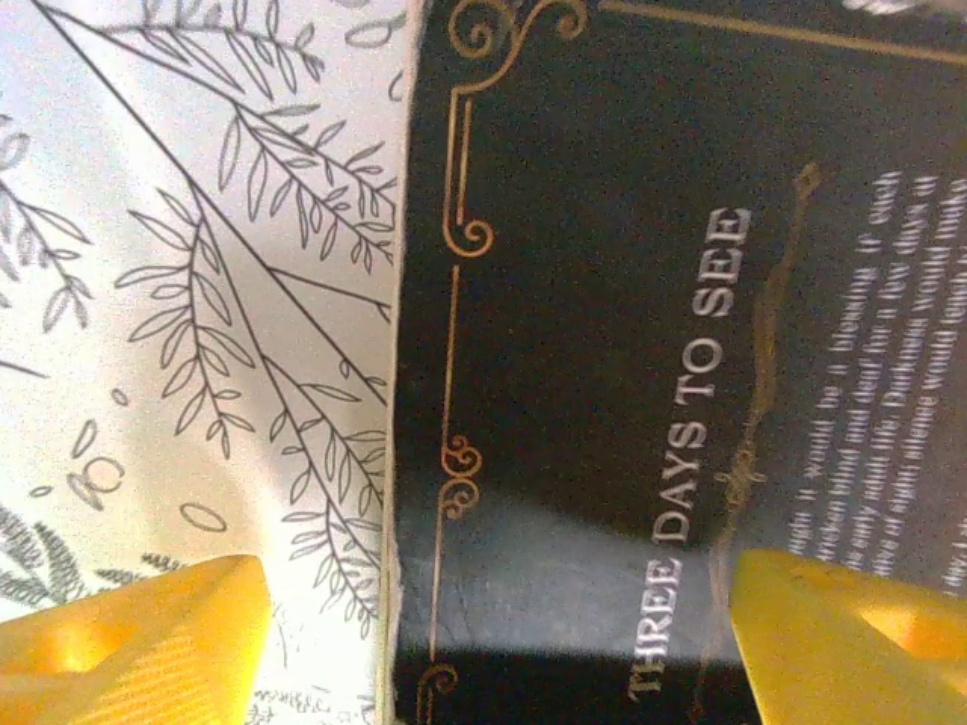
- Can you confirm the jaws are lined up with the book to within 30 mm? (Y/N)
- N
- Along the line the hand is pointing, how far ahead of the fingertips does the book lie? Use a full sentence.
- The axial distance from the jaws to the book is 16 mm.
